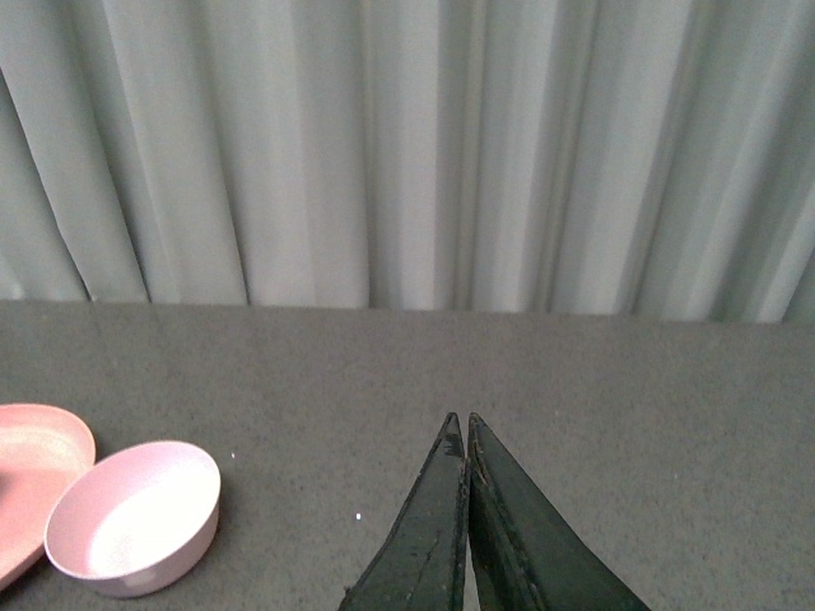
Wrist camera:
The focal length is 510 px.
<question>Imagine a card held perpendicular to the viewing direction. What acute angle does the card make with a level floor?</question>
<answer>60 deg</answer>
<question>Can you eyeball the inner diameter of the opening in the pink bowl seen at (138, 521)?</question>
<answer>0.115 meters</answer>
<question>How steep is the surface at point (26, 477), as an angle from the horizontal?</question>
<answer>0 deg</answer>
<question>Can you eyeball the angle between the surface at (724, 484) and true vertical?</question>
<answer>90 deg</answer>
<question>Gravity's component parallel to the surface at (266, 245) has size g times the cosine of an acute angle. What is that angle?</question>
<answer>2 deg</answer>
